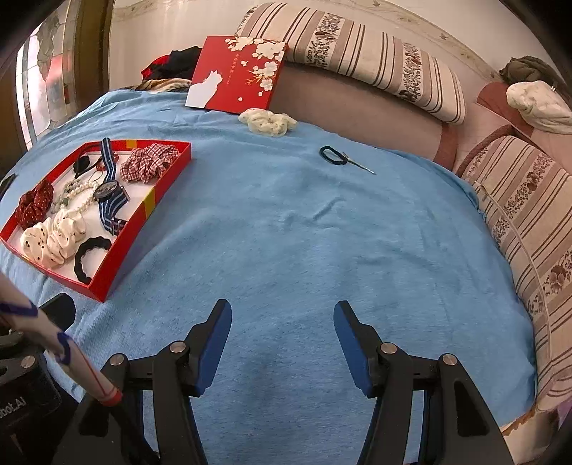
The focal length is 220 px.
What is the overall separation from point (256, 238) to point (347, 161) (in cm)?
29.0

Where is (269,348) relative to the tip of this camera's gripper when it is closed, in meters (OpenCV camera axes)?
(-0.012, 0.046, 0.036)

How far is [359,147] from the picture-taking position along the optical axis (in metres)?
0.505

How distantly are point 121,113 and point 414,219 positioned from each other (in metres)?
0.798

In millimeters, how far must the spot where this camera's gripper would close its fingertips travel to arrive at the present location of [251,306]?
66

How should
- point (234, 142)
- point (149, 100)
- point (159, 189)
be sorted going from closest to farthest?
point (159, 189)
point (234, 142)
point (149, 100)

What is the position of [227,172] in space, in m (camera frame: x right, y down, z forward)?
(-0.083, -0.112, 0.310)

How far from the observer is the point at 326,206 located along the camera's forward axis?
0.304 meters

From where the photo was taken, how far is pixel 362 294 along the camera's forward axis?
0.716ft

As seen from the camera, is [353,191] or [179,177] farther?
[353,191]

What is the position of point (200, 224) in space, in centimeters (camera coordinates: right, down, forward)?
(-9.2, -2.5, 23.5)

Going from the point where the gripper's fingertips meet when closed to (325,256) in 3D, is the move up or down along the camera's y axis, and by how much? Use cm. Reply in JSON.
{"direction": "up", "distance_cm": 2.5}

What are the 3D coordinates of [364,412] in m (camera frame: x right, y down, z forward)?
(0.069, 0.140, 0.137)

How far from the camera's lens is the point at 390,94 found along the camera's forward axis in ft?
1.545

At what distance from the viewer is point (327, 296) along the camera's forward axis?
209mm

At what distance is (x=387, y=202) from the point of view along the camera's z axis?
346 mm

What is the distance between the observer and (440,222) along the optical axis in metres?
0.345

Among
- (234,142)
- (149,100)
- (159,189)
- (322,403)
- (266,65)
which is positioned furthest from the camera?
(149,100)

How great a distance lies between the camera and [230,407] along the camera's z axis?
128 millimetres

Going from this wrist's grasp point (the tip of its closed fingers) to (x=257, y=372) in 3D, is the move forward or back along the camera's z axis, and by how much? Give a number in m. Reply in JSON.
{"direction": "forward", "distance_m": 0.021}

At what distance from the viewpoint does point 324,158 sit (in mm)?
394

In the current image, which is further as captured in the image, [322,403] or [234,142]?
[234,142]

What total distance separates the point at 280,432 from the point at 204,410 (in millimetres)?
60

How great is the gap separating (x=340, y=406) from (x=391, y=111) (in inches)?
27.44

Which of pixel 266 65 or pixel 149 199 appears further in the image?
pixel 266 65

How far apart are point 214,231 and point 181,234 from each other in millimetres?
37

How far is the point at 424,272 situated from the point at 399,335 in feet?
0.375
